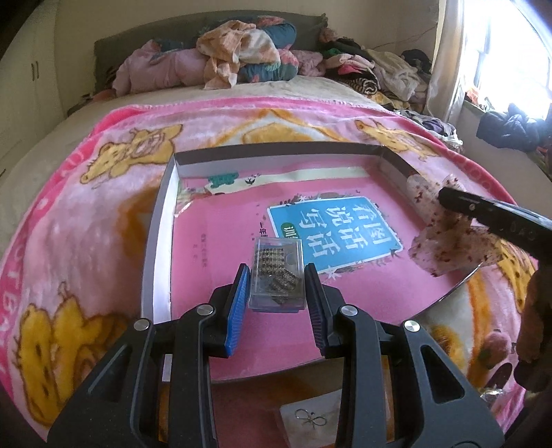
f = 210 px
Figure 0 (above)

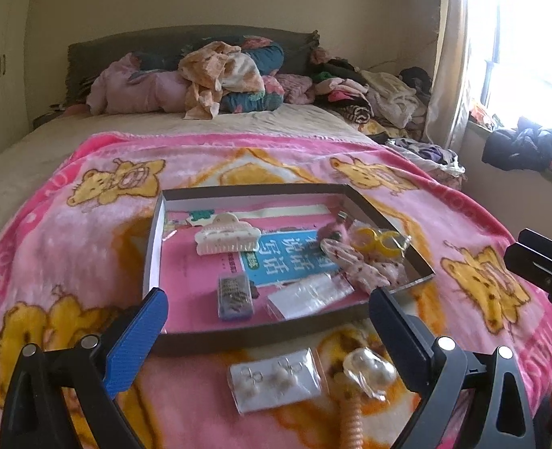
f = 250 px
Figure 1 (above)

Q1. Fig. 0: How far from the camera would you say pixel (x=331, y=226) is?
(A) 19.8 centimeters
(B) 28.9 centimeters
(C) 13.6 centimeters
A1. (A)

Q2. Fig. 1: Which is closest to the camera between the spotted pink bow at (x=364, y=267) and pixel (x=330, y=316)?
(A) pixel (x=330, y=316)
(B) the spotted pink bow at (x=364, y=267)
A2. (A)

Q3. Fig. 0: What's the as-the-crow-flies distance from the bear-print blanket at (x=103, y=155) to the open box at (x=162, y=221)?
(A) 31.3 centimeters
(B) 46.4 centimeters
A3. (A)

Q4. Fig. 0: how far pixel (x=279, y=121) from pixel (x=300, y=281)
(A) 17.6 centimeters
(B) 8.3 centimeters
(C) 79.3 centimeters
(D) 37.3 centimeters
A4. (D)

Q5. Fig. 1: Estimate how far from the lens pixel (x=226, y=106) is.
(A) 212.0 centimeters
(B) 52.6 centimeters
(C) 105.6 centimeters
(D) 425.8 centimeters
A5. (C)

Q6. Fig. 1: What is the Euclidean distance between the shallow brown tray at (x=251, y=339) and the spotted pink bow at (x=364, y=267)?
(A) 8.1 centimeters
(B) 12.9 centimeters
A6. (B)

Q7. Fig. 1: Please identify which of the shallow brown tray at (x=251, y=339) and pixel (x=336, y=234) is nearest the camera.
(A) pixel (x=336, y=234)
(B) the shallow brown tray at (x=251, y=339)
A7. (B)

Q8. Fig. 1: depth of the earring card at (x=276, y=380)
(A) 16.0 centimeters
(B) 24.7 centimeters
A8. (A)

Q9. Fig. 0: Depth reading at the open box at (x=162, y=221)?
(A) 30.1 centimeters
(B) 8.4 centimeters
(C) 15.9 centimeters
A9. (C)

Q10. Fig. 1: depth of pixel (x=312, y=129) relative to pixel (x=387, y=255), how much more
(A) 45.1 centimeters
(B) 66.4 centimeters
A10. (B)

